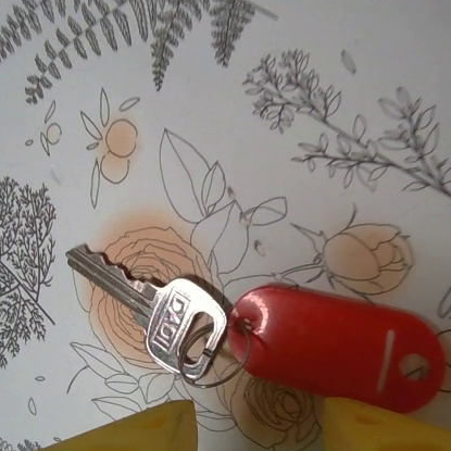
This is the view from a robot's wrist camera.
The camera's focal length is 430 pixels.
Along the horizontal axis of the image, is the red key at column 322, row 343 left or right of the small silver key at column 165, row 310?
Answer:
right
Would you say the red key at column 322, row 343 is wider than 0.9 centimeters?
Answer:
yes
